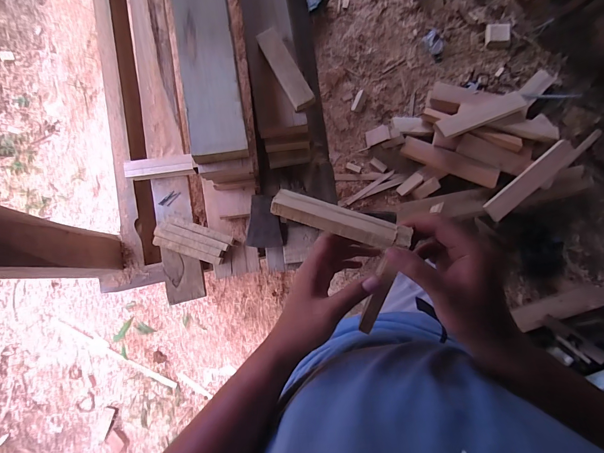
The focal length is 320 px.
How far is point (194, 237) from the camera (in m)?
0.62
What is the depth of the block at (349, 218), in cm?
33.6
